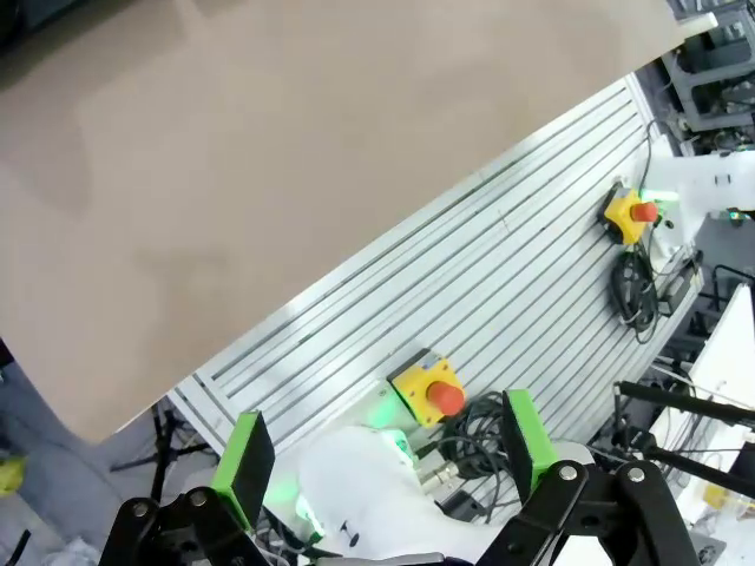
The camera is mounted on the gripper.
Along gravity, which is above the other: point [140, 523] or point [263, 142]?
Point [140, 523].
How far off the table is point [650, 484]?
13.7 inches.
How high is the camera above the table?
15.4 inches.
